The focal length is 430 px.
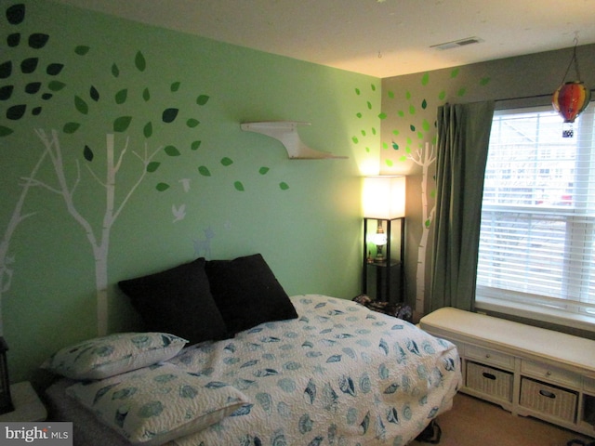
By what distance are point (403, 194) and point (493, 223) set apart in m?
0.73

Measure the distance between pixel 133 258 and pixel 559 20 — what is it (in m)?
2.65

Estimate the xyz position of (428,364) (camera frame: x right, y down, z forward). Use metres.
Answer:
(0.74, 0.80, 2.44)

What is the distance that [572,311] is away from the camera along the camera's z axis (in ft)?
9.78

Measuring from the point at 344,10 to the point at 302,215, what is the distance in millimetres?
1541

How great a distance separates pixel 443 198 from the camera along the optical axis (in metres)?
3.39

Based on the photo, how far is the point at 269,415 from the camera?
1.77 meters

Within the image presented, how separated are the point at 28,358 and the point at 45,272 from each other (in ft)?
1.36

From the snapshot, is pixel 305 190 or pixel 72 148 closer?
pixel 72 148

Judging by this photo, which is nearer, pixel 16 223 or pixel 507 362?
pixel 16 223

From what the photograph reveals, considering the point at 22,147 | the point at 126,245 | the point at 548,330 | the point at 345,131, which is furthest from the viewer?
the point at 345,131

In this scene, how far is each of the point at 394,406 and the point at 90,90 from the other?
225cm

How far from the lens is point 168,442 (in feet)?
5.03

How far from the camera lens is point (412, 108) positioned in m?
3.64

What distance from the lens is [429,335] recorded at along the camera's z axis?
8.63 ft

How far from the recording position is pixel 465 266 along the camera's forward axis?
3318 mm

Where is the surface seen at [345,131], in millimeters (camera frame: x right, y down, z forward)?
(397, -759, 3586)

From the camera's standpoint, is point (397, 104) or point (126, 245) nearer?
point (126, 245)

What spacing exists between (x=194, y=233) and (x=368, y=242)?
5.85 ft

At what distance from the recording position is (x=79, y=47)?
2.14m

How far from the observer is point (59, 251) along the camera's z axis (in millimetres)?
2137

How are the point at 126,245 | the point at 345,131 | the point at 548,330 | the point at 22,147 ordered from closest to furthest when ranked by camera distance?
the point at 22,147 → the point at 126,245 → the point at 548,330 → the point at 345,131

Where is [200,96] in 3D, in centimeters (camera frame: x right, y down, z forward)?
(-59, -77, 264)
